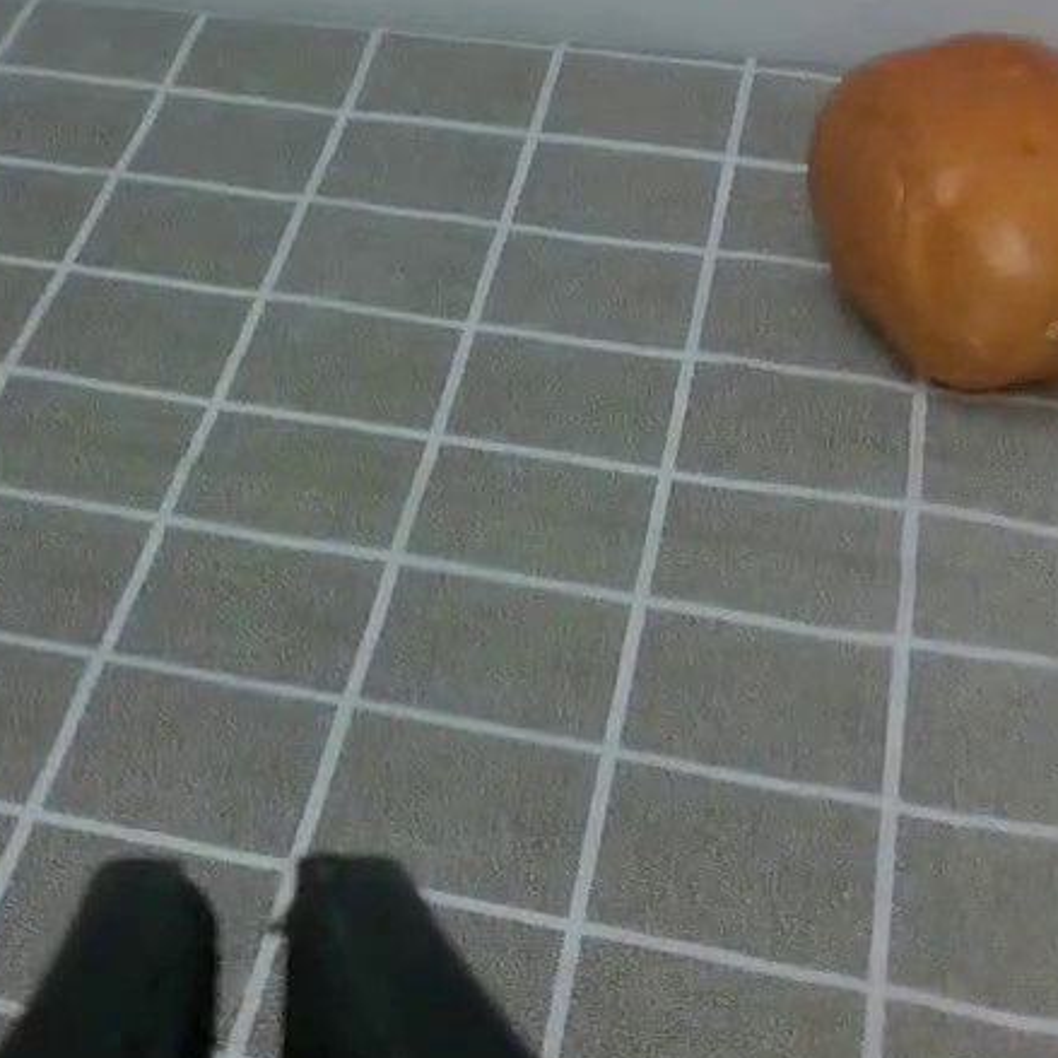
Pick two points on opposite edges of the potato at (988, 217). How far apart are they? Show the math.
Physical span ≈ 7.2 cm
Edges: (928, 45), (1046, 382)
Span in pixels = √((1046 - 928)² + (382 - 45)²) = 357 px
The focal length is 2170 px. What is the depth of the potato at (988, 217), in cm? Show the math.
Depth = focal length × physical span / span in pixels = 2170 × 7.2 / 357 = 43.8 cm
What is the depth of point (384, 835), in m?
0.355
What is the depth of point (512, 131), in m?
0.512
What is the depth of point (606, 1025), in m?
0.326
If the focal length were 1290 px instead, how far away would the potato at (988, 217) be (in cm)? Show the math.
Depth = focal length × physical span / span in pixels = 1290 × 7.2 / 357 = 26.0 cm
